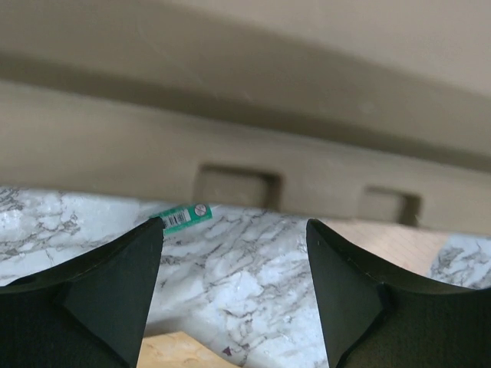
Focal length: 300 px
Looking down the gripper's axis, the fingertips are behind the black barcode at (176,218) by 5.2 cm.
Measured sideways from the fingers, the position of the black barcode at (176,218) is 4.9 cm left.
